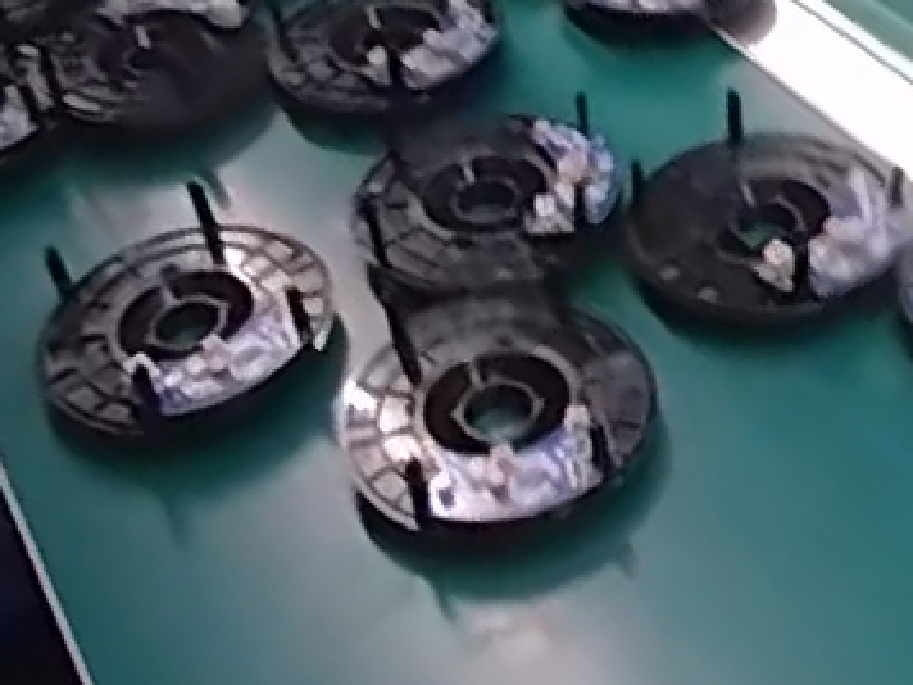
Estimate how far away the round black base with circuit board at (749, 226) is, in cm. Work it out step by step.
Endpoints: (622, 212), (909, 212)
True size ≈ 10.7 cm
Apparent size = 909 - 622 = 287 px
Focal length ≈ 1460 px
Distance from the camera = focal length * true size / apparent size = 1460 * 10.7 / 287 = 54.4 cm
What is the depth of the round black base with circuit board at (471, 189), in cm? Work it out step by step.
Endpoints: (356, 222), (620, 185)
True size ≈ 10.3 cm
Apparent size = sqrt((620 - 356)^2 + (222 - 185)^2) = 267 px
Distance from the camera = focal length * true size / apparent size = 1460 * 10.3 / 267 = 56.3 cm
